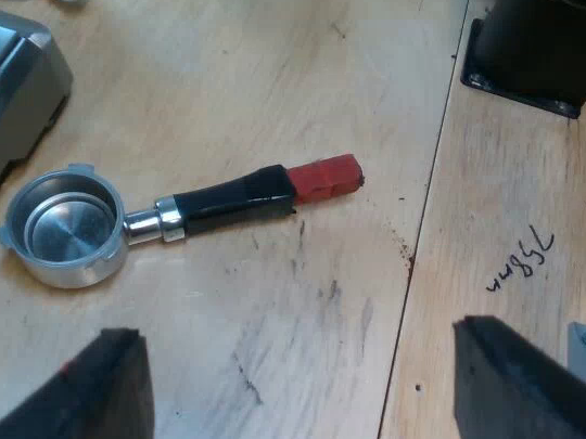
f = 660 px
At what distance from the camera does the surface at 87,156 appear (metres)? 0.418 m
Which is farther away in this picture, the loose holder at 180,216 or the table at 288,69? The table
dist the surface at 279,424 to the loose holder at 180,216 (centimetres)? 12.9 cm
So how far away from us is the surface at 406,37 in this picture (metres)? 0.531 m
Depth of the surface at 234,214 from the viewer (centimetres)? 39.0 cm
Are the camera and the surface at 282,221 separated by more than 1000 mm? No
